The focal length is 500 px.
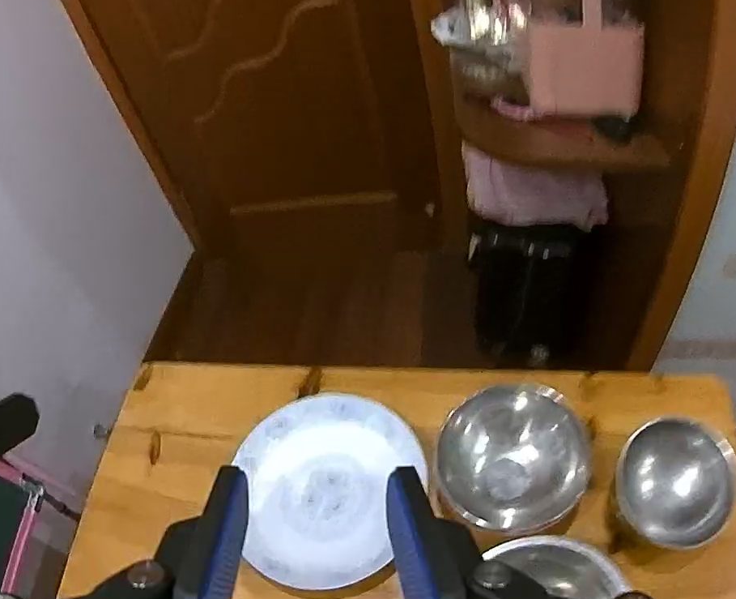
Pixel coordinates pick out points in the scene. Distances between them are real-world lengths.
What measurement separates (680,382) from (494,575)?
452mm

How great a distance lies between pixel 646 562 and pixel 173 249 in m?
1.56

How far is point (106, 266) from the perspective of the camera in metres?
1.23

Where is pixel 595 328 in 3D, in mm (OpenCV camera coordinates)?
(518, 55, 1039)

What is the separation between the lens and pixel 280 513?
1.322 feet

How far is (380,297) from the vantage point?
4.863 ft

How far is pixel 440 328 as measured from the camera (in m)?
1.37

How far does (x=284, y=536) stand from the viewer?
0.39 metres

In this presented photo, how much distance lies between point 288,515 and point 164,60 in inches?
48.13

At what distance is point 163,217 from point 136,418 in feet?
3.73

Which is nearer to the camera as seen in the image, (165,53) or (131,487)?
(131,487)

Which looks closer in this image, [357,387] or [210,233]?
[357,387]

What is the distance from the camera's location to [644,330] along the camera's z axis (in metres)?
0.74

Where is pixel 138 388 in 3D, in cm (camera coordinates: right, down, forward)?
(-27.2, 10.3, 53.8)

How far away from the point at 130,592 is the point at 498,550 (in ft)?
1.03

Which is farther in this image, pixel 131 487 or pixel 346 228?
pixel 346 228

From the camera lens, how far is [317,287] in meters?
1.56

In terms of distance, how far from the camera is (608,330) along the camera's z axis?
3.092 ft

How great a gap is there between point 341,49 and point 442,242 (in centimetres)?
67.9

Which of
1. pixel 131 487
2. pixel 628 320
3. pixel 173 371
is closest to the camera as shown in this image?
pixel 131 487

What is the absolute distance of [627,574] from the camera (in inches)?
12.56

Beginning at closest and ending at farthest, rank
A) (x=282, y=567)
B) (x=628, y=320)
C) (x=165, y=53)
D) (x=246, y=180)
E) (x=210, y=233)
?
(x=282, y=567)
(x=628, y=320)
(x=165, y=53)
(x=246, y=180)
(x=210, y=233)

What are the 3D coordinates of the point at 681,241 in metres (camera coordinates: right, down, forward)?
(0.442, -0.092, 0.594)
